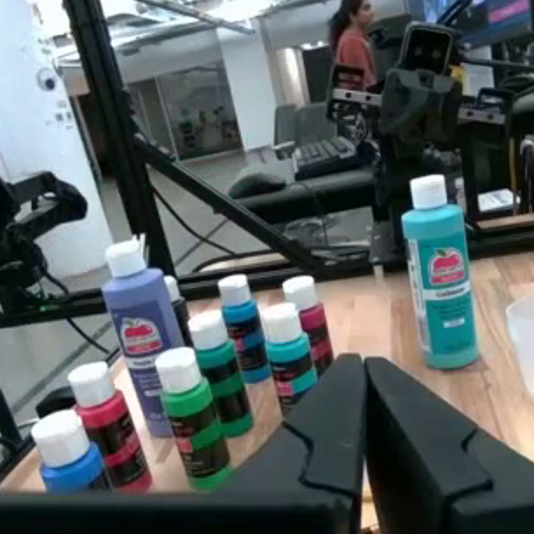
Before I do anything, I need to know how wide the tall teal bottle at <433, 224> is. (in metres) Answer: 0.046
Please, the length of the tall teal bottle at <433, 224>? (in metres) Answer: 0.160
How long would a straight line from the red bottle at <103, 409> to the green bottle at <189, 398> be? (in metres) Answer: 0.060
